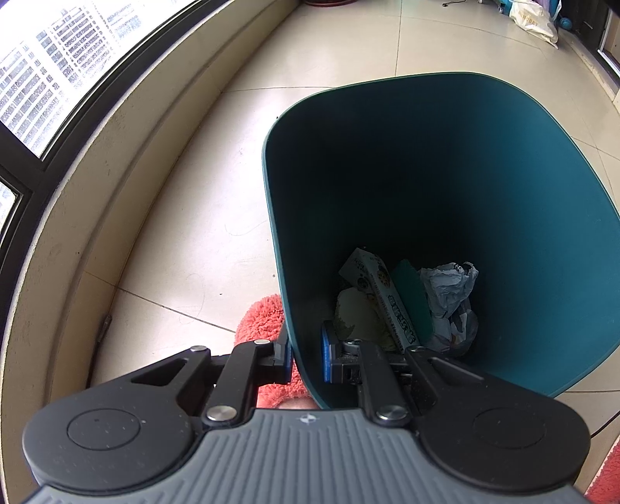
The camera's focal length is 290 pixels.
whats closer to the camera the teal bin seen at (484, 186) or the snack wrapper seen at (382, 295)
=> Between the teal bin seen at (484, 186) and the snack wrapper seen at (382, 295), the one that comes first in depth is the teal bin.
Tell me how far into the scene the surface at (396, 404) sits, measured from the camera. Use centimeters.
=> From the viewpoint of this photo, the surface at (396, 404) is 6.4 cm away.
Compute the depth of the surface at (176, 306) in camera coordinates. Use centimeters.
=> Measured from the camera, the surface at (176, 306) is 45.9 cm away.
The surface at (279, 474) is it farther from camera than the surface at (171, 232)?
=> nope
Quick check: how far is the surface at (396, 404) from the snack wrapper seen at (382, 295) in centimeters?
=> Straight-line distance, the surface at (396, 404) to the snack wrapper seen at (382, 295): 29.3 cm.
